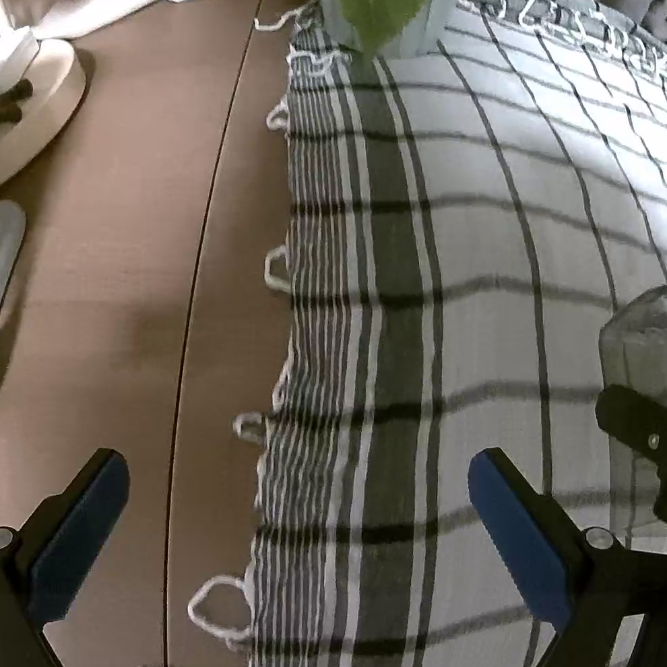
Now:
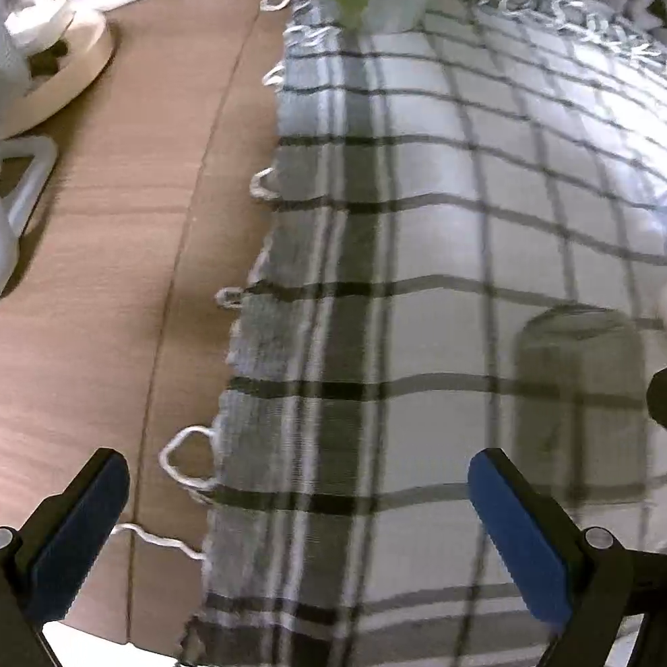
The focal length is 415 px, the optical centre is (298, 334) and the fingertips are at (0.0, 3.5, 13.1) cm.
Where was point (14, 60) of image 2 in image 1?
out of view
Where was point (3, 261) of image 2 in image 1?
out of view
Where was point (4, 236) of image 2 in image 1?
out of view
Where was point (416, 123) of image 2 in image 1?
[449, 175]
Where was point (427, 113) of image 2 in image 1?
[460, 160]
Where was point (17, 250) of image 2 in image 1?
out of view
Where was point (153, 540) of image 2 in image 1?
out of view
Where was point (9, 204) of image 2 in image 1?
out of view
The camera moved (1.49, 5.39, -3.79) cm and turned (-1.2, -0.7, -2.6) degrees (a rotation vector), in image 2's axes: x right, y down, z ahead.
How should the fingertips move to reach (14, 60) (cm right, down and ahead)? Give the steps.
In image 1: out of view, so can't triangulate
Estimated depth ≈ 16.3 cm
Right of the camera ≈ -17.0 cm
Down from the camera ≈ -16.4 cm
From the fingertips = (right, down, depth) − fingertips = (-17.0, -16.4, 16.3) − (0.0, 3.5, 13.1) = (-17.0, -19.9, 3.2) cm
Between the fingers? no
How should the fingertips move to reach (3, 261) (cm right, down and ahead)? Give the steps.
In image 1: out of view, so can't triangulate
Estimated depth ≈ 19.5 cm
Right of the camera ≈ -17.2 cm
Down from the camera ≈ -4.3 cm
From the fingertips = (right, down, depth) − fingertips = (-17.2, -4.3, 19.5) − (0.0, 3.5, 13.1) = (-17.2, -7.8, 6.4) cm
Between the fingers? no
